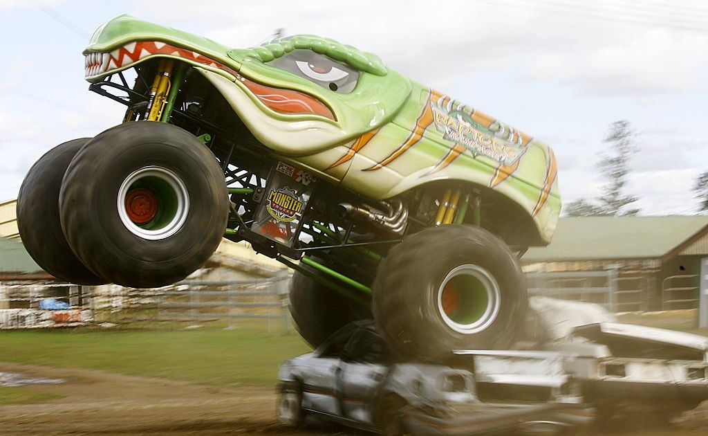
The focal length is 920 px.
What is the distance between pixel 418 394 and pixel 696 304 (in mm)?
18892

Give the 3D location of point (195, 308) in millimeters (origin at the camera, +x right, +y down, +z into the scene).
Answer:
(-4071, 2315, 23641)

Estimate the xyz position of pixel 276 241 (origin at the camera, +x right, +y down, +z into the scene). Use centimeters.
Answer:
(-67, 20, 789)

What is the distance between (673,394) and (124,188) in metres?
4.66

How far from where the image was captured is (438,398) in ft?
22.5

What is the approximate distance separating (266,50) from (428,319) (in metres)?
2.62

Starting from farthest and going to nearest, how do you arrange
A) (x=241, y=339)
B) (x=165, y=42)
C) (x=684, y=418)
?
1. (x=241, y=339)
2. (x=684, y=418)
3. (x=165, y=42)

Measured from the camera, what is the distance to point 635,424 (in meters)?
8.02

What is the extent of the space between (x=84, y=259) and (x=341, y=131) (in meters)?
2.37

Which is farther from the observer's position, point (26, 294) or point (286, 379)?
point (26, 294)

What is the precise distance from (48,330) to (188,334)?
4.25 m

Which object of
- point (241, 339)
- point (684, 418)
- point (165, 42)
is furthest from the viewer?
point (241, 339)

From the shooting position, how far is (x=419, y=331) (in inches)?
286

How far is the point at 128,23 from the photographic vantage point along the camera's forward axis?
279 inches

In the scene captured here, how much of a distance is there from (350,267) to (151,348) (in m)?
10.5

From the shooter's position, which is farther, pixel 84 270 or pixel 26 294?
pixel 26 294

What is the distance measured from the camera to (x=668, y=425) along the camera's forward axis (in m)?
8.14

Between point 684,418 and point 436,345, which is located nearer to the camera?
point 436,345

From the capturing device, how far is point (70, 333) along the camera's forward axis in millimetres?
21875

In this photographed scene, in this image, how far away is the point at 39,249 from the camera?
25.0 ft

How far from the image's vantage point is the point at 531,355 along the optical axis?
7.06 m

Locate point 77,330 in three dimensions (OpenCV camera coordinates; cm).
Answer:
(-674, 274, 2248)

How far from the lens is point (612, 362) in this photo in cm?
721
